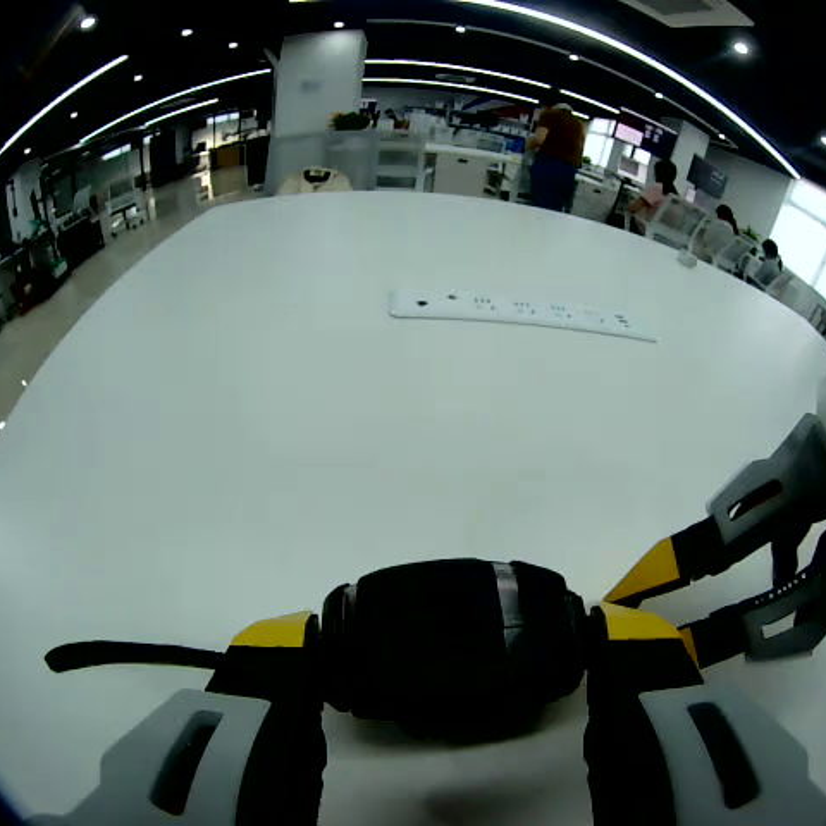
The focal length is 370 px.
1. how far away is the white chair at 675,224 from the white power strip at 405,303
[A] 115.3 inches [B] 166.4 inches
A
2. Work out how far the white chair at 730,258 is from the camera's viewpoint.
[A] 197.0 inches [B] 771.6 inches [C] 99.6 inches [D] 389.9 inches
C
